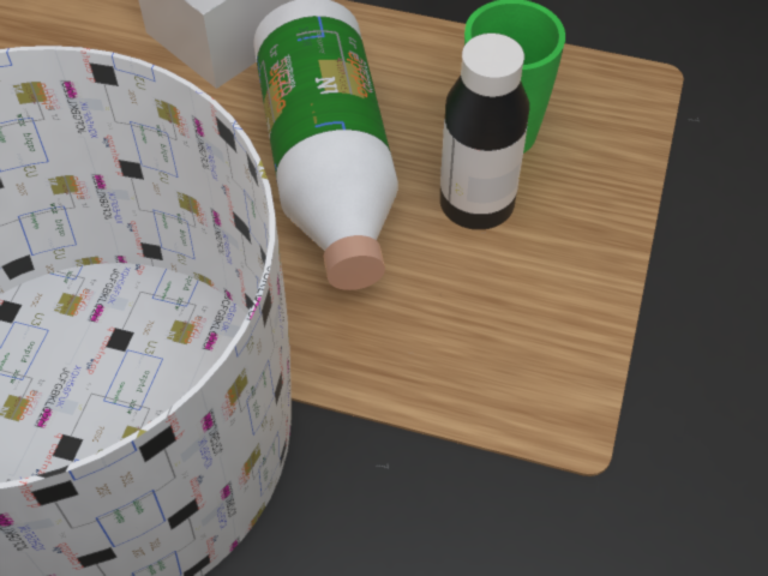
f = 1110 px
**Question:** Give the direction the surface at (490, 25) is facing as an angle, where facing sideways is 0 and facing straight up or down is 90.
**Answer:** Approximately 3 degrees.

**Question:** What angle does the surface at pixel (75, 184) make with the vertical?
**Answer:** Approximately 2 degrees.

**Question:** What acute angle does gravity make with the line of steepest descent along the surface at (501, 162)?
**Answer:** Approximately 0 degrees.

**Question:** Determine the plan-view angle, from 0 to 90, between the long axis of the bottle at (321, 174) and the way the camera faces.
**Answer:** Approximately 10 degrees.

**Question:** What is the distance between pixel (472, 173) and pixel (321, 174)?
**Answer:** Approximately 8.0 centimetres.

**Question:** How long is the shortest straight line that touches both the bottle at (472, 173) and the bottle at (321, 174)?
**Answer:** Approximately 2.6 centimetres.

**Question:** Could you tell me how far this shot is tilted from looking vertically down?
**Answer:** Approximately 34 degrees.

